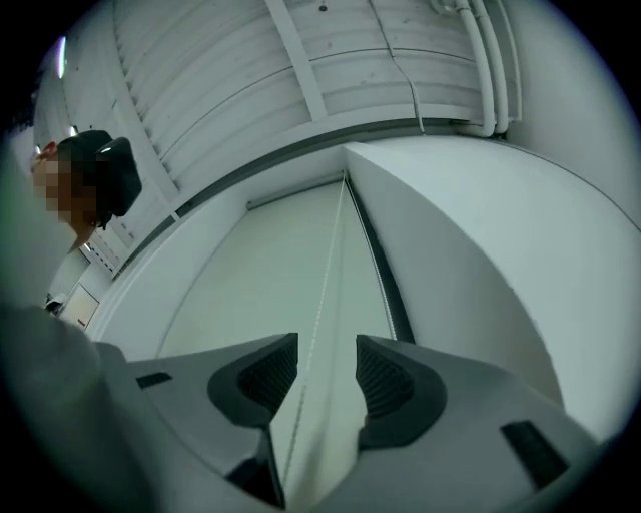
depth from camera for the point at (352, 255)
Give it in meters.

0.438 m

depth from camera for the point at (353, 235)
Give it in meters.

0.503 m

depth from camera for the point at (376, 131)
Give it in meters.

0.984 m

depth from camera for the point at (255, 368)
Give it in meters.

0.060 m

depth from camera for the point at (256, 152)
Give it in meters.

0.996 m

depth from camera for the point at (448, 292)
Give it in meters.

0.133 m

